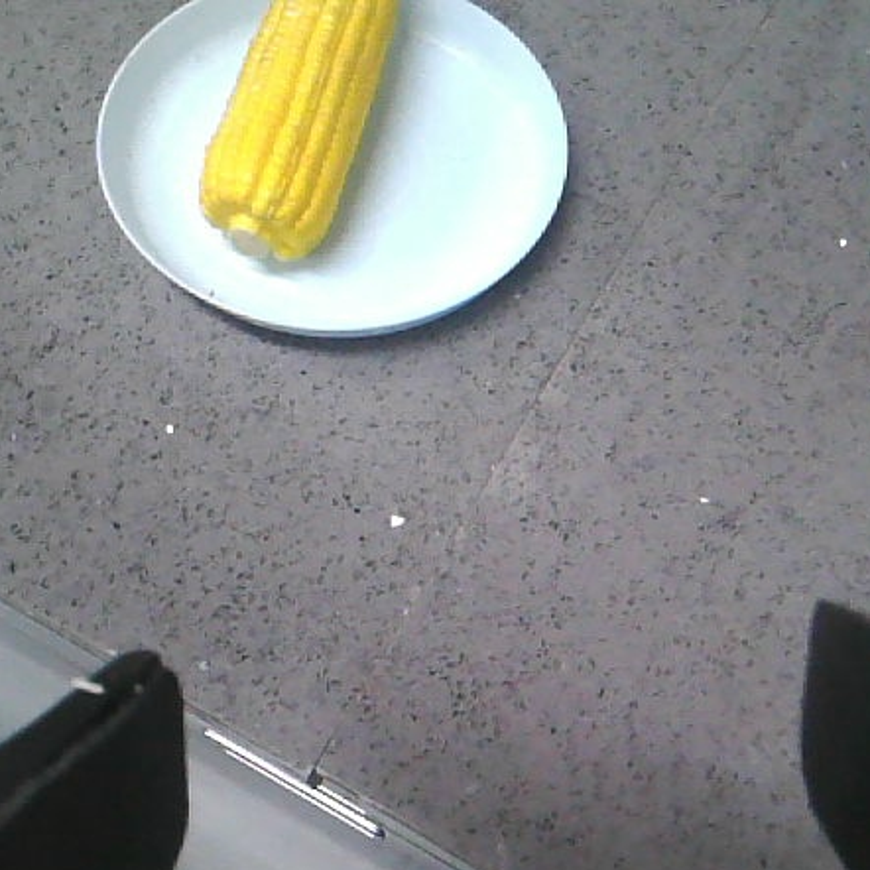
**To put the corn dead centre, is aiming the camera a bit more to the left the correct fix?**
yes

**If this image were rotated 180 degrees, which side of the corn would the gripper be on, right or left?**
left

